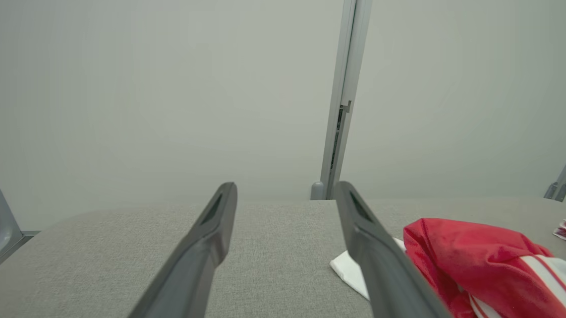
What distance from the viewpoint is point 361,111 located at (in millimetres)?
708

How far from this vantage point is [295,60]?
2.099 ft

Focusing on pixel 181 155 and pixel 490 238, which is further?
pixel 181 155

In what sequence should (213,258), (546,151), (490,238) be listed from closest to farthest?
(213,258)
(490,238)
(546,151)

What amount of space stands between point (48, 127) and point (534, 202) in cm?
118.3

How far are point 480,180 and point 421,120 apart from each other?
1.223ft

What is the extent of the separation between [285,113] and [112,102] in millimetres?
436

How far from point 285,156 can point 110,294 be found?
542mm

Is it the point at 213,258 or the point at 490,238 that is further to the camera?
the point at 490,238

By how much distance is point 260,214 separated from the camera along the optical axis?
1.321 feet

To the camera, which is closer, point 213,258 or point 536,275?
point 213,258

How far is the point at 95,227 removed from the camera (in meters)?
0.367

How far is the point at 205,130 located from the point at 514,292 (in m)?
0.665

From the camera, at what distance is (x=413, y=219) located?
399mm

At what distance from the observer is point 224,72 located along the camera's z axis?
2.072 feet

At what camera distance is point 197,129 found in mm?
677

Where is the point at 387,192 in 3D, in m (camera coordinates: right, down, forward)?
(0.357, 0.116, 0.825)

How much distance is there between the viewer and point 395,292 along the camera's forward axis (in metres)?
0.059

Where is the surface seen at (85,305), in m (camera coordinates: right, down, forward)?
(-0.198, 0.146, 0.238)

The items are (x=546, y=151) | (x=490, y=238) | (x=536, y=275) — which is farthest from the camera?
(x=546, y=151)

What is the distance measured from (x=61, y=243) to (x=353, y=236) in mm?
423

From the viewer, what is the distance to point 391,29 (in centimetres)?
63.2

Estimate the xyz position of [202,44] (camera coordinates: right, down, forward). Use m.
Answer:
(-0.190, -0.272, 0.602)
